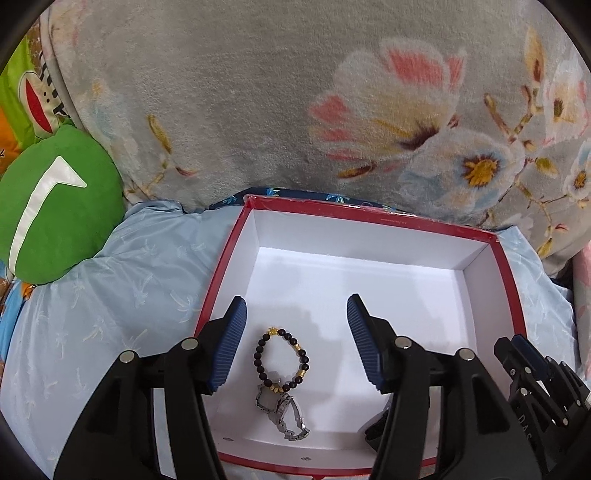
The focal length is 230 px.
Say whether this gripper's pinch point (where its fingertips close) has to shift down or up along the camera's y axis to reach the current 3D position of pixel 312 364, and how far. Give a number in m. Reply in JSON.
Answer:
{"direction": "down", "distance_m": 0.098}

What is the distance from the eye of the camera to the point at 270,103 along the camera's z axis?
9.05 inches

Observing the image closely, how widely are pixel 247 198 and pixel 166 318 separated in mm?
185

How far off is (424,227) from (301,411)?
243mm

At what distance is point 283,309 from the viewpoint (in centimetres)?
25.5

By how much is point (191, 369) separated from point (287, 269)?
8.91 inches

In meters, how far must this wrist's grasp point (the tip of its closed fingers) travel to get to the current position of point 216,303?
0.088

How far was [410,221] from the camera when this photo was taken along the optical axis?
232 mm

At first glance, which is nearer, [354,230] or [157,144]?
[354,230]

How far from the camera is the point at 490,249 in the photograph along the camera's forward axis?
8.82 inches

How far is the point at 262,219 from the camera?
26.4 centimetres

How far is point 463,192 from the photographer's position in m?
0.285

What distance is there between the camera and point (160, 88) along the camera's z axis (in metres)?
0.206

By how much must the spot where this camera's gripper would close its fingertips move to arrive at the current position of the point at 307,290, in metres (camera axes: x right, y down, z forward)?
(0.015, 0.027, 0.140)

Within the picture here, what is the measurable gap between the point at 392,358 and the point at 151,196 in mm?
464

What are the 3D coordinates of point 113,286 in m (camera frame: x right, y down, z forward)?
(-0.280, 0.072, 0.263)

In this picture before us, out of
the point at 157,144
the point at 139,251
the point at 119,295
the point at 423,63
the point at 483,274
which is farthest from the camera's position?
the point at 139,251

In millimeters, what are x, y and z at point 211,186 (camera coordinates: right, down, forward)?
(-138, -88, 350)

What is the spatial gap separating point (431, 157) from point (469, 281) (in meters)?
0.191

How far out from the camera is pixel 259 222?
26.7 cm

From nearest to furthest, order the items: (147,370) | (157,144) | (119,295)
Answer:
(147,370)
(119,295)
(157,144)

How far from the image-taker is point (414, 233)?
0.799ft

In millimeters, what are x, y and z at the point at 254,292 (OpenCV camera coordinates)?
(-50, 64, 267)

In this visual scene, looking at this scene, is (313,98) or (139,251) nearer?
(313,98)

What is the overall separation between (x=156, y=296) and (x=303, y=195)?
260mm

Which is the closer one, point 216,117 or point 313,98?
point 313,98

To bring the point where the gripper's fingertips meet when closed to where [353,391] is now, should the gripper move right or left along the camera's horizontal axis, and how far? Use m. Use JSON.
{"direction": "right", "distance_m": 0.061}
